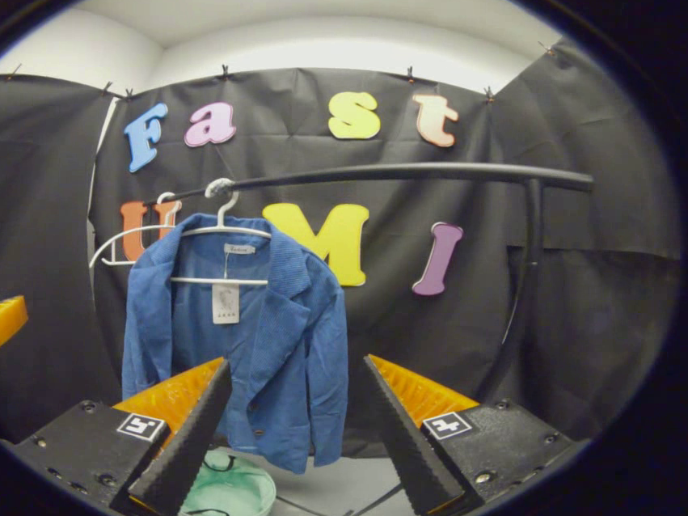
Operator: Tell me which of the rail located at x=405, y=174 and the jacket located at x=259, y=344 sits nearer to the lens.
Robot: The rail
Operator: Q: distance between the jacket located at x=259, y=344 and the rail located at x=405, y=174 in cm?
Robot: 35.6 centimetres
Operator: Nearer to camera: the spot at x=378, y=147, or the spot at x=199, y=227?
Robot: The spot at x=199, y=227
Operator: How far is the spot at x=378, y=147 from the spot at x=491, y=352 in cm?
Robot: 102.9 centimetres
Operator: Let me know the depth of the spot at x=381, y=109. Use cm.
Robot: 89.8 centimetres
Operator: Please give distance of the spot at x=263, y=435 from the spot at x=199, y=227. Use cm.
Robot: 50.6 centimetres
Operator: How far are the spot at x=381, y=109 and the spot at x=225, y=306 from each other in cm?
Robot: 99.4 centimetres
